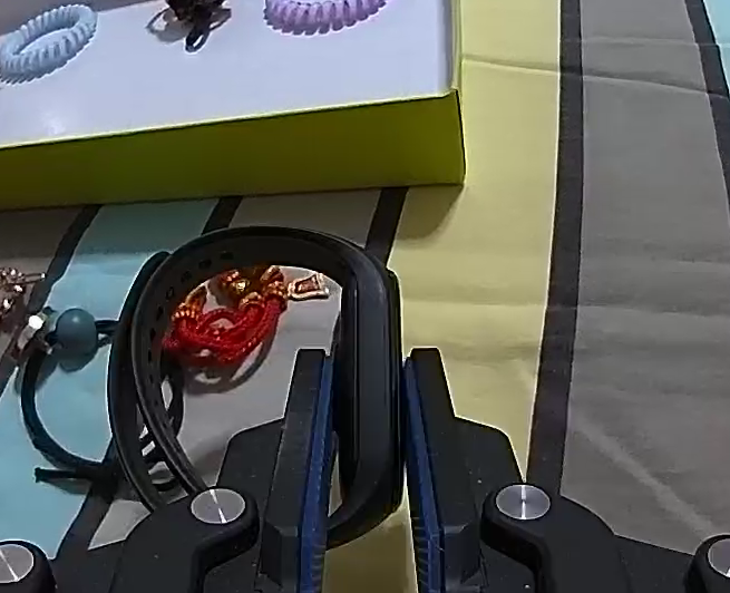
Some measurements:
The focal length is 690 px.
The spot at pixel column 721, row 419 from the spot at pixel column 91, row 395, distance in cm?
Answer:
about 16.1 cm
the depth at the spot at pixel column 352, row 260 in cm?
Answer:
about 13.0 cm
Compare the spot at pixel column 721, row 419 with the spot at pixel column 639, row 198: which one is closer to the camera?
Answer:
the spot at pixel column 721, row 419
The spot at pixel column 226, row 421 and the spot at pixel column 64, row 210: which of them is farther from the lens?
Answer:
the spot at pixel column 64, row 210
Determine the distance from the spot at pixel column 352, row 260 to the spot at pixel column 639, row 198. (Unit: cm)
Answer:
about 9.9 cm
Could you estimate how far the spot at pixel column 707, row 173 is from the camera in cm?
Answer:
about 18.2 cm
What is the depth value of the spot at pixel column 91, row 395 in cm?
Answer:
about 17.9 cm
